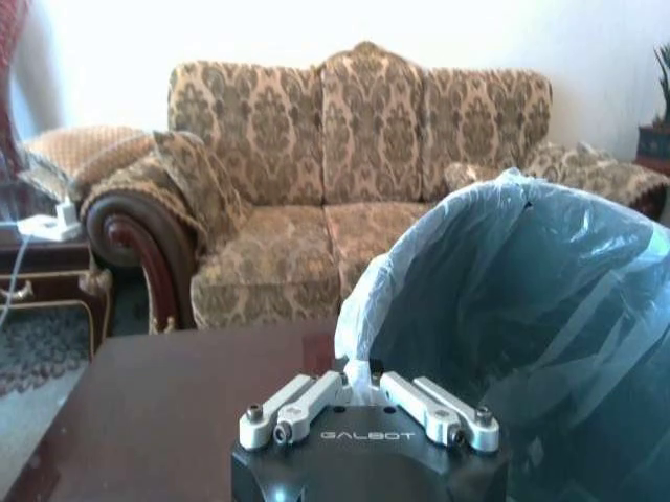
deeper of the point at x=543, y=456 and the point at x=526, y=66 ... The point at x=526, y=66
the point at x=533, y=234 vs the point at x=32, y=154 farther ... The point at x=32, y=154
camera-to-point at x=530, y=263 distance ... 9.5 in
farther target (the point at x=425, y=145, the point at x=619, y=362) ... The point at x=425, y=145
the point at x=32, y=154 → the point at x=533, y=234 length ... 76.4 in
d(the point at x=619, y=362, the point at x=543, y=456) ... 3.2 in
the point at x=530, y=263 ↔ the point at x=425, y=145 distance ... 66.7 in
